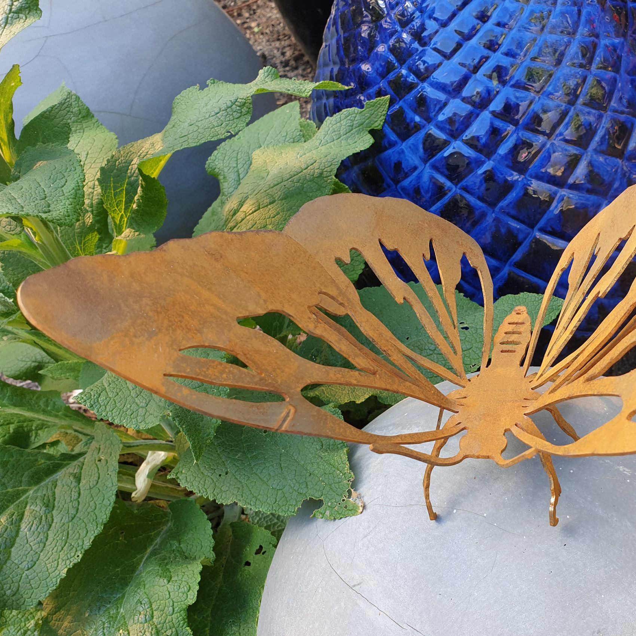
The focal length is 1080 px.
Find the real distance, not the image one, between the butterfly leg at column 429, row 475 and the butterfly wing at column 213, row 306. (Unit: mm) Roughly is fine.
120
Give the depth of the butterfly leg at column 429, row 475 relative to the camera. (Unit: mm) Roughly is fine.
483
Which is closest to the camera between the large textured green leaf at column 225, row 107 and the butterfly wing at column 213, row 306?
butterfly wing
Given the point at column 360, row 19 and the point at column 277, row 360, return the one farther from the camera.
point at column 360, row 19
How far from the camera would you say the point at column 89, row 11 is (mm)? Roughly is fine.
835
what depth is the point at column 71, row 291 at
(Unit: mm) Roughly is fine.
402
Please determine how far apart the large textured green leaf at column 225, row 107 and the point at column 277, row 360 are. (Unit: mm) Roughly is fine.
213
